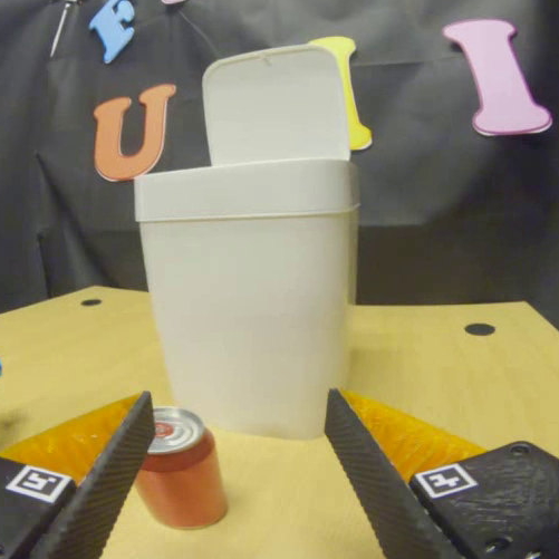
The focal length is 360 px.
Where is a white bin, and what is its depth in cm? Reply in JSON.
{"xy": [243, 220], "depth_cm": 28.1}
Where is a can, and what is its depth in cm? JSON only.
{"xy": [179, 476], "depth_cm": 17.2}
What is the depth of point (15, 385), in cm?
41.0
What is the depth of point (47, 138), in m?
1.158
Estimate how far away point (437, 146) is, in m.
0.606
